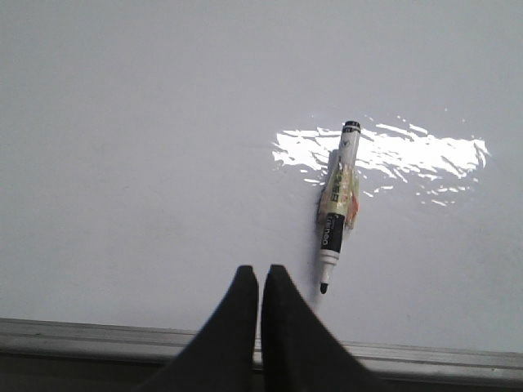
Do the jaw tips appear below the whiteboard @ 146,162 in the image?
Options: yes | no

yes

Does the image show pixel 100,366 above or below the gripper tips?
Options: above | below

below

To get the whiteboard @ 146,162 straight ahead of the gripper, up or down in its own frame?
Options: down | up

down

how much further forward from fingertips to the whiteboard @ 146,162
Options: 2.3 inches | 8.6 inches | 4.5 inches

8.6 inches

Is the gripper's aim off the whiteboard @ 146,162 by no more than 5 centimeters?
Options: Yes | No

No

